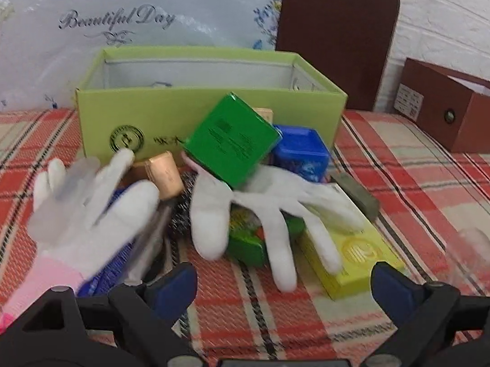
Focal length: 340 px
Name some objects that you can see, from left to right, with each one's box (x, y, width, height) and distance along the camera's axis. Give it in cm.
clear plastic cup: [27, 157, 73, 90], 20.2 cm
light green storage box: [76, 47, 271, 117], 28.6 cm
white glove: [184, 156, 182, 136], 28.5 cm
green box: [184, 94, 97, 94], 28.2 cm
green box: [226, 206, 80, 61], 23.3 cm
blue box: [272, 125, 59, 58], 31.2 cm
yellow box: [297, 184, 107, 116], 26.2 cm

